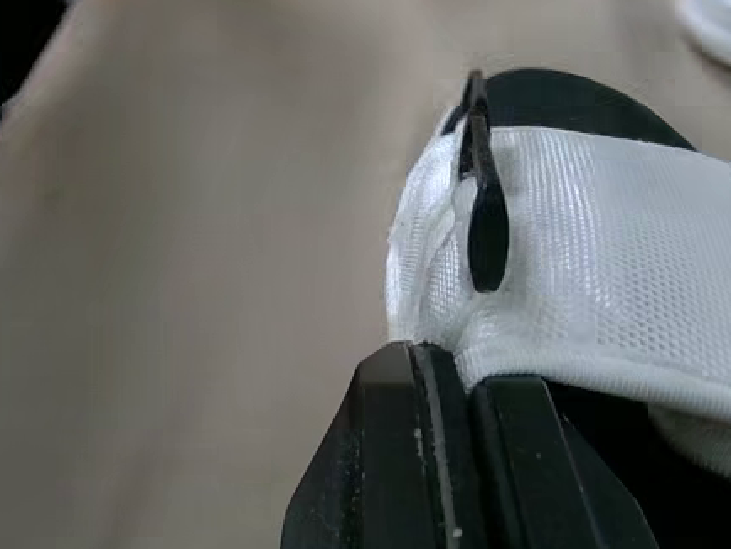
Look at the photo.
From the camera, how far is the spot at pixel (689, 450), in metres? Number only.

0.081

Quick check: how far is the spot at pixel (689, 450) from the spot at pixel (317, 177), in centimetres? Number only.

13.7

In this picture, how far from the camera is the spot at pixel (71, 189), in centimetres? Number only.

18.8

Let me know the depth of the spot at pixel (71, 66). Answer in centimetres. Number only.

22.8

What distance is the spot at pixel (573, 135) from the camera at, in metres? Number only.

0.123

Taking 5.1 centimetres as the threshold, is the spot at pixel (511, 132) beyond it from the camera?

Yes.

